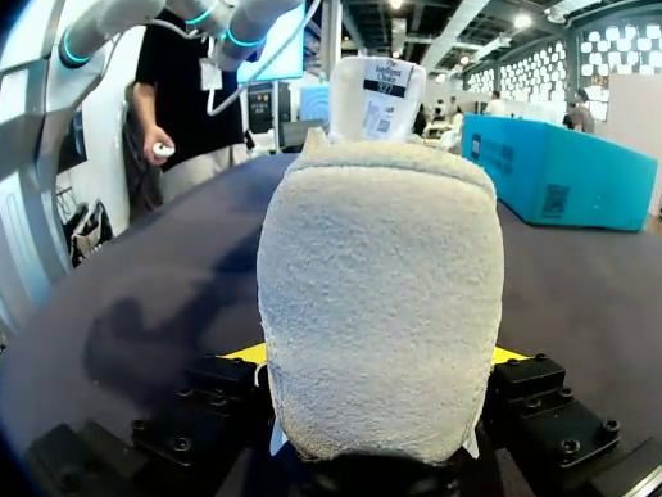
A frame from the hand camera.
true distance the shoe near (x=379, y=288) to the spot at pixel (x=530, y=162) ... 35.6 centimetres
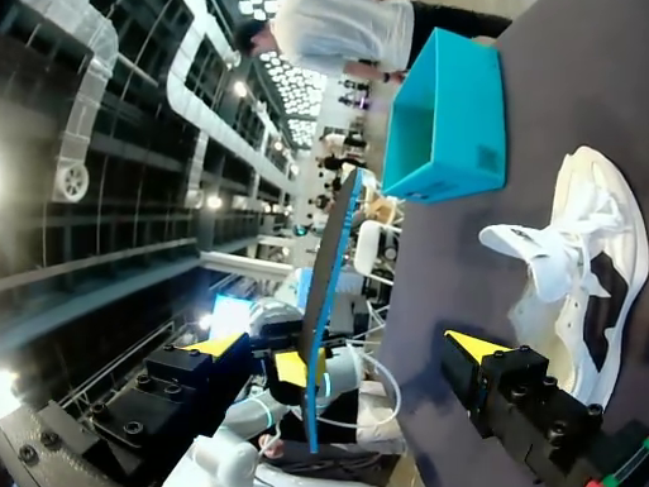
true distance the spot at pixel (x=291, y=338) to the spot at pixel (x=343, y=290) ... 301.3 centimetres
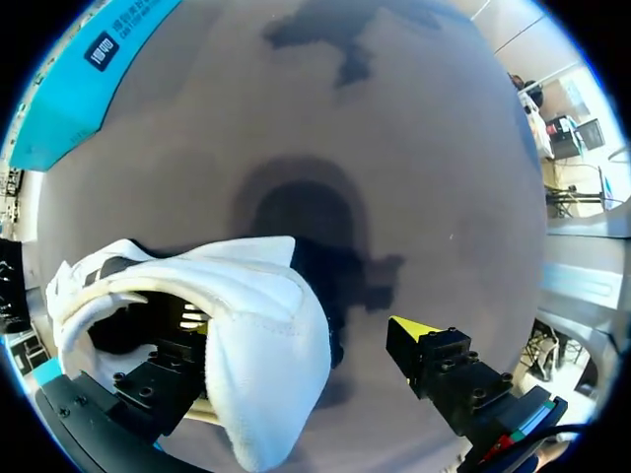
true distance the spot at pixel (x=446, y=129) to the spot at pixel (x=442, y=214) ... 8.7 centimetres
